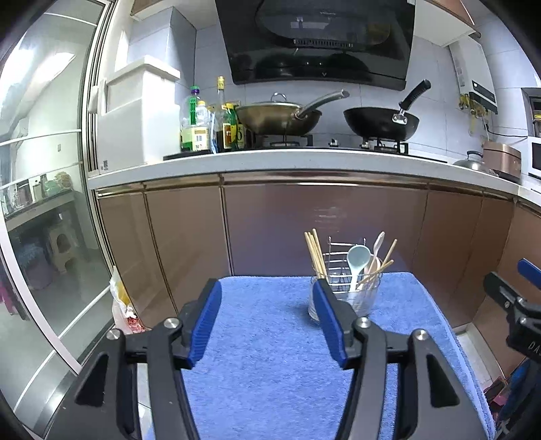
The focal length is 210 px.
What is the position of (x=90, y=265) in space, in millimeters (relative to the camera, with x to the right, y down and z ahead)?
(-866, 183, 727)

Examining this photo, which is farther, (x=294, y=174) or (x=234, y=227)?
(x=234, y=227)

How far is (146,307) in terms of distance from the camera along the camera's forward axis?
0.726 meters

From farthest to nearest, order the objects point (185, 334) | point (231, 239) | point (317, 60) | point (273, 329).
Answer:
point (317, 60) → point (231, 239) → point (273, 329) → point (185, 334)

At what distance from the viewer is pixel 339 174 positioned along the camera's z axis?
0.455 metres

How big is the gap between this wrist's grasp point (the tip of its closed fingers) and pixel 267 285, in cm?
42.2

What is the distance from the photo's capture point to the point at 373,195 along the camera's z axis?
46.3 centimetres

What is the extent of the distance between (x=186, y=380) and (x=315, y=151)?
53.0 centimetres

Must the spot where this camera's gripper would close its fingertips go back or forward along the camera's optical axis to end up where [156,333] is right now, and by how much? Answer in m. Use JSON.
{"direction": "back", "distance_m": 0.065}

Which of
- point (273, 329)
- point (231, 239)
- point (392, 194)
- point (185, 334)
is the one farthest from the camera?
point (231, 239)

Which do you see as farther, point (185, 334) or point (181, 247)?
point (181, 247)

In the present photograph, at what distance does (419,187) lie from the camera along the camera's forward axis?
0.435 metres

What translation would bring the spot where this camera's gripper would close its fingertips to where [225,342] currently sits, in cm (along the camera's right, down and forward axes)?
(-8.4, 19.2, 22.8)

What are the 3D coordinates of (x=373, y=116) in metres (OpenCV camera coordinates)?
(0.354, -0.373, 0.560)

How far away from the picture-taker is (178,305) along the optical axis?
682 millimetres

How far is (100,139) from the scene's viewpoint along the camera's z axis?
485mm

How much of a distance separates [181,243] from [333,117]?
0.883 m

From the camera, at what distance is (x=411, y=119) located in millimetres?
512

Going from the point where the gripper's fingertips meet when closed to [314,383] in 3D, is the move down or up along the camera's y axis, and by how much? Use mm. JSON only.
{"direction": "down", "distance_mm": 220}

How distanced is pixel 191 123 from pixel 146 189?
28.2 centimetres

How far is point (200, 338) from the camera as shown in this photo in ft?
0.240

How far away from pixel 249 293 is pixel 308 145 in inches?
22.03

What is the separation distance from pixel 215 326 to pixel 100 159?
0.650 metres

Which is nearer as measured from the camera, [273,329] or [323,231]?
[273,329]

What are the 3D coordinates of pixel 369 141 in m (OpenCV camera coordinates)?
(0.400, -0.341, 0.699)

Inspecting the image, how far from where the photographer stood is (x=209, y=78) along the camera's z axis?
0.868m

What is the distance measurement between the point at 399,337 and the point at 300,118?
649mm
